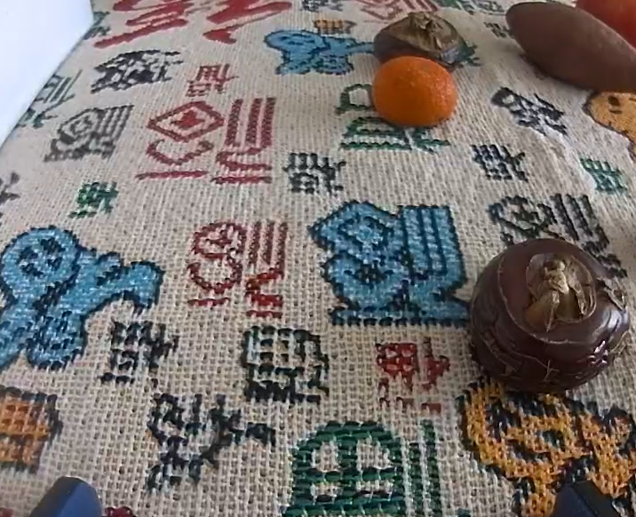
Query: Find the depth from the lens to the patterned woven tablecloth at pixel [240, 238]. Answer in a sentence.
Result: The distance from the camera to the patterned woven tablecloth at pixel [240, 238] is 17 cm.
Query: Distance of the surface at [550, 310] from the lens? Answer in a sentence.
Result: The distance from the camera to the surface at [550, 310] is 12 cm.
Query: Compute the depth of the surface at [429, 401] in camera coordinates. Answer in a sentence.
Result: From the viewpoint of this photo, the surface at [429, 401] is 13 cm away.
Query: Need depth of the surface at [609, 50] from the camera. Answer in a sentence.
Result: The surface at [609, 50] has a depth from the camera of 22 cm.
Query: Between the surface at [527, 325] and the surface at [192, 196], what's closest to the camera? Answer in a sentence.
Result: In the depth comparison of the surface at [527, 325] and the surface at [192, 196], the closer one is the surface at [527, 325].
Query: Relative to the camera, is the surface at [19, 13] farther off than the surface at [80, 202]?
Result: yep
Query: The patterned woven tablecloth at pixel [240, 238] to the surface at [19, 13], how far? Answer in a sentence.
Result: The vector from the patterned woven tablecloth at pixel [240, 238] to the surface at [19, 13] has a length of 17 cm.
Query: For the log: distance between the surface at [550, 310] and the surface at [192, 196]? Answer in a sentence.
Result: As the crow flies, the surface at [550, 310] to the surface at [192, 196] is 12 cm.
